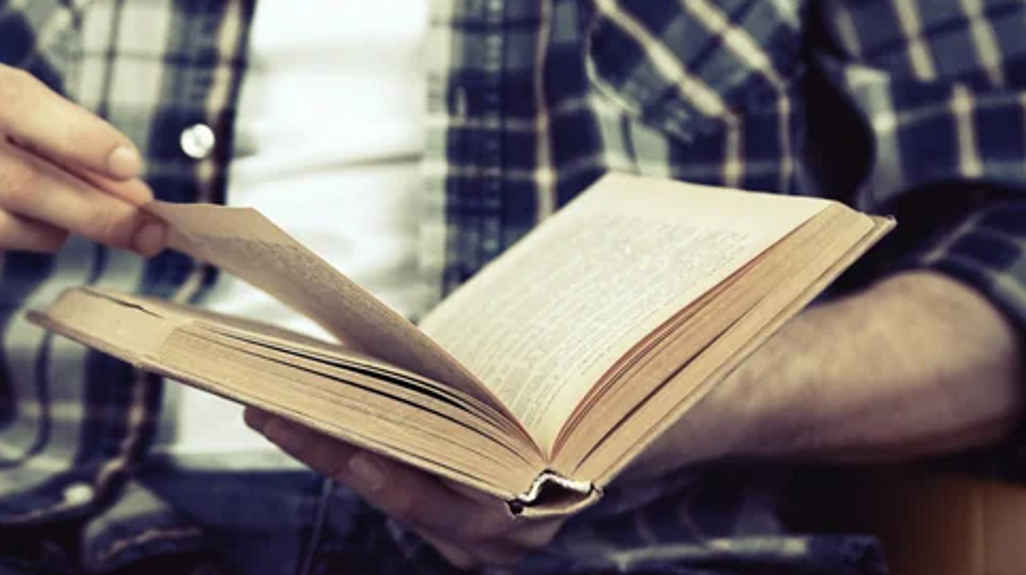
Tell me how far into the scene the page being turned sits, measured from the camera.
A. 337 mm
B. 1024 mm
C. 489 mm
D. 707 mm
C.
